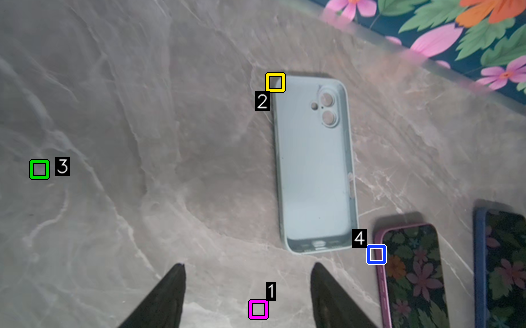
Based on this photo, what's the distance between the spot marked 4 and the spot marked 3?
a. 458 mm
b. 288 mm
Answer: b. 288 mm
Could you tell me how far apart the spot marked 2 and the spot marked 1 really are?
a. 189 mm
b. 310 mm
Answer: a. 189 mm
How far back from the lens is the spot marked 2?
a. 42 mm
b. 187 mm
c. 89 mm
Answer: b. 187 mm
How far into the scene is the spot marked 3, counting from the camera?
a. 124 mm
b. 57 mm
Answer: a. 124 mm
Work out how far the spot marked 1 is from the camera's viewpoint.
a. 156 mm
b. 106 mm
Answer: a. 156 mm
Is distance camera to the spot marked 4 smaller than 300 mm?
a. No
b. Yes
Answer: b. Yes
